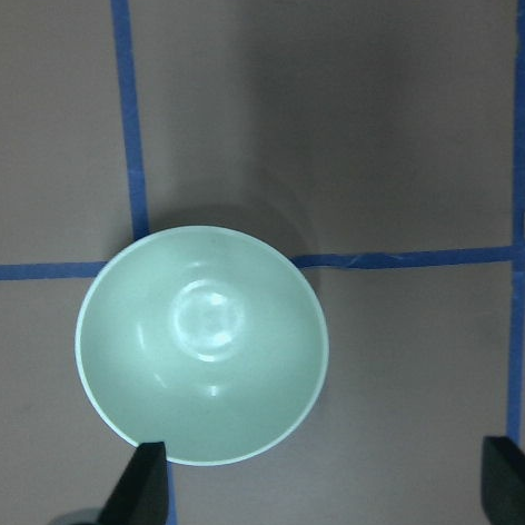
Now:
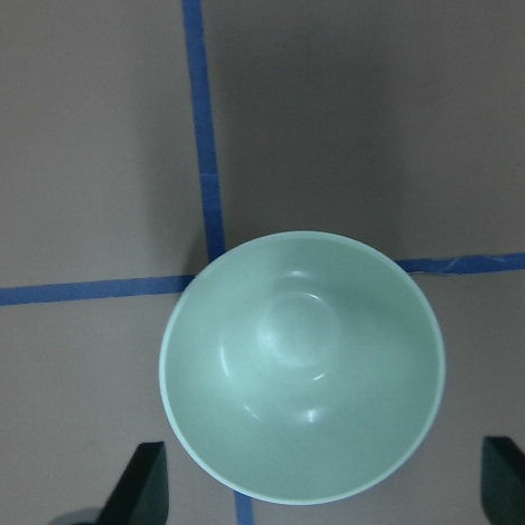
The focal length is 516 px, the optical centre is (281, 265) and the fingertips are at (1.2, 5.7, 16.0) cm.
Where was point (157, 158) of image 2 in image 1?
[88, 155]
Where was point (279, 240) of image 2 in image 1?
[186, 233]
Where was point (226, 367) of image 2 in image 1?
[143, 344]
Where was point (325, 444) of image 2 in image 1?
[229, 414]
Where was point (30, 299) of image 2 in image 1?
out of view
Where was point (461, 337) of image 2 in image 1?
[359, 325]
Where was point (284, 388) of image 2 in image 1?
[195, 365]
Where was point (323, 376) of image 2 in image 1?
[230, 355]
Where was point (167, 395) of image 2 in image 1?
[82, 365]
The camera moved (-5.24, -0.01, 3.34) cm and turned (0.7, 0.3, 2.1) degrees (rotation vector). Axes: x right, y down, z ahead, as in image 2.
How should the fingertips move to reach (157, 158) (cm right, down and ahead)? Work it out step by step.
Same point in image 1: (88, 155)
Lens distortion: small
With the camera's turn undone = (88, 155) rotated by (-0.7, -0.3, -2.1) degrees = (82, 169)
Parallax in x = 82 - 157 = -75 px
Pixels from centre = 82 - 281 = -199 px
Depth = (focal length * move right - pixels from centre * move ahead) / parallax = (516 * (-5.24) - (-199) * 3.34) / (-75) = (-2703.84 - (-664.66)) / (-75) = -2039.18 / (-75) = 27.2 cm
Right of the camera = (x - centre x) * depth / focal length = (157 - 281) * 27.2 / 516 = -6.5 cm
Down from the camera = (y - centre y) * depth / focal length = (158 - 265) * 27.2 / 516 = -5.6 cm
From the fingertips = (right, down, depth) - fingertips = (-6.5, -5.6, 27.2) - (1.2, 5.7, 16.0) = (-7.7, -11.3, 11.2) cm
If I closed now, would that point be between the fingertips? no
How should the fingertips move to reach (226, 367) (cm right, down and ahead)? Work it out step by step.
Same point in image 1: (143, 344)
Lens distortion: small
With the camera's turn undone = (143, 344) rotated by (-0.7, -0.3, -2.1) degrees = (143, 356)
Parallax in x = 143 - 226 = -83 px
Pixels from centre = 143 - 281 = -138 px
Depth = (focal length * move right - pixels from centre * move ahead) / parallax = (516 * (-5.24) - (-138) * 3.34) / (-83) = (-2703.84 - (-460.92)) / (-83) = -2242.92 / (-83) = 27.0 cm
Right of the camera = (x - centre x) * depth / focal length = (226 - 281) * 27.0 / 516 = -2.9 cm
Down from the camera = (y - centre y) * depth / focal length = (367 - 265) * 27.0 / 516 = 5.3 cm
From the fingertips = (right, down, depth) - fingertips = (-2.9, 5.3, 27.0) - (1.2, 5.7, 16.0) = (-4.1, -0.4, 11.0) cm
If I closed now, would that point be between the fingertips? no
